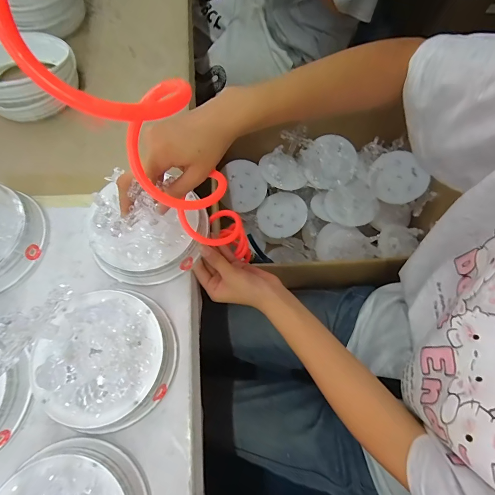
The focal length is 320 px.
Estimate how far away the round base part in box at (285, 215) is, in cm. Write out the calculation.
Endpoints: (256, 215), (307, 215)
Physical size ≈ 13.4 cm
Size in pixels = 307 − 256 = 51 px
Depth = focal length × physical size ÷ size in pixels = 320 × 13.4 ÷ 51 = 84.1 cm
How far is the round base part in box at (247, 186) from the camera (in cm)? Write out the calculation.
Endpoints: (244, 159), (244, 213)
Physical size ≈ 13.8 cm
Size in pixels = 213 − 159 = 54 px
Depth = focal length × physical size ÷ size in pixels = 320 × 13.8 ÷ 54 = 81.8 cm
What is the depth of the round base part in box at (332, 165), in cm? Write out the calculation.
Endpoints: (299, 160), (358, 160)
Physical size ≈ 14.7 cm
Size in pixels = 358 − 299 = 59 px
Depth = focal length × physical size ÷ size in pixels = 320 × 14.7 ÷ 59 = 79.7 cm
